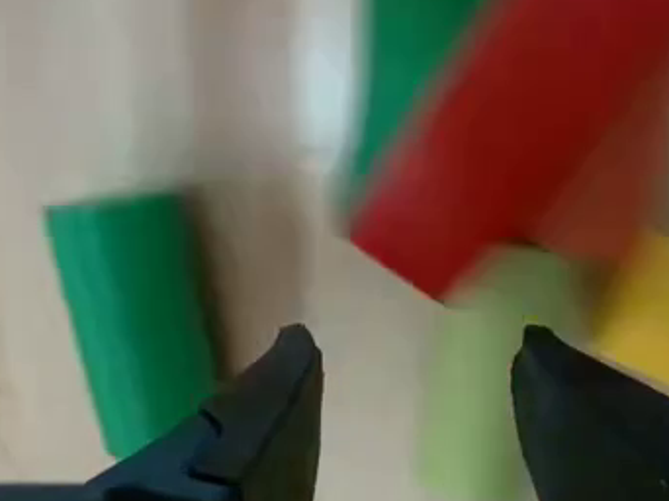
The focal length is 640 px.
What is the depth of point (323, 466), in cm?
17.2
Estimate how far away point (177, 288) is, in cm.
15.3
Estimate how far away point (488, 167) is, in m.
0.105
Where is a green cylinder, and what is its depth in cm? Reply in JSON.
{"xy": [122, 237], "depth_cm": 14.3}
